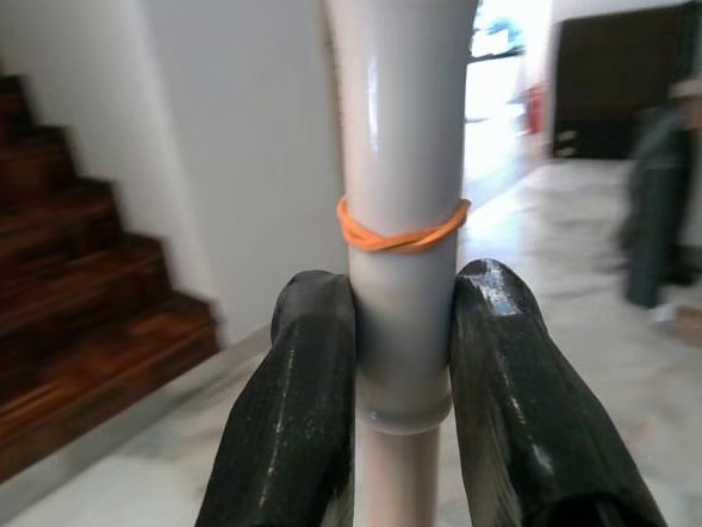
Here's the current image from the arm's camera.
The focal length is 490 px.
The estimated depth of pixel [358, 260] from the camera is 0.09 m.
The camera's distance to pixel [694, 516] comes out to 0.89 m.
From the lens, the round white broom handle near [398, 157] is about 0.07 m away.
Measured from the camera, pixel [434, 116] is 0.07 m away.
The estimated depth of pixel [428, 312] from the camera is 0.09 m.
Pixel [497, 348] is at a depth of 0.07 m.
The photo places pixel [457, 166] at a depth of 0.08 m.
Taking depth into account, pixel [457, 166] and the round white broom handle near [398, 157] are 0.01 m apart.
